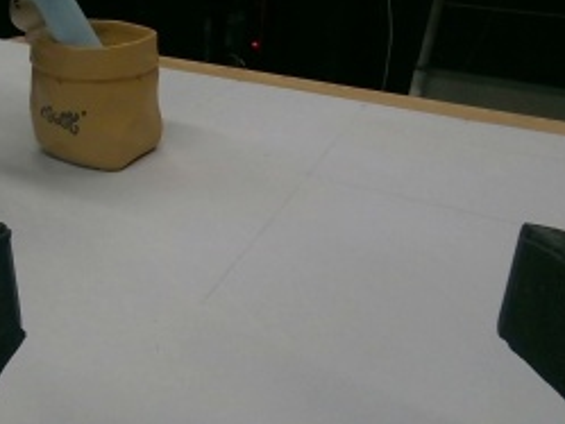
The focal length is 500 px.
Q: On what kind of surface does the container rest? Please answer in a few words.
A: A white or light grey tabletop.
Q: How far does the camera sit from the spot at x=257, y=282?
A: 22.2 cm.
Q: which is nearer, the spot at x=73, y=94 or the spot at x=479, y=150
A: The spot at x=73, y=94.
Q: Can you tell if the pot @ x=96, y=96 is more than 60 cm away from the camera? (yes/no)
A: No.
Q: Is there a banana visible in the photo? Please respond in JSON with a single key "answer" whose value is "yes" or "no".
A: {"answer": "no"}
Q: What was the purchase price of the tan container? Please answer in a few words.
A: The photo cannot show that.
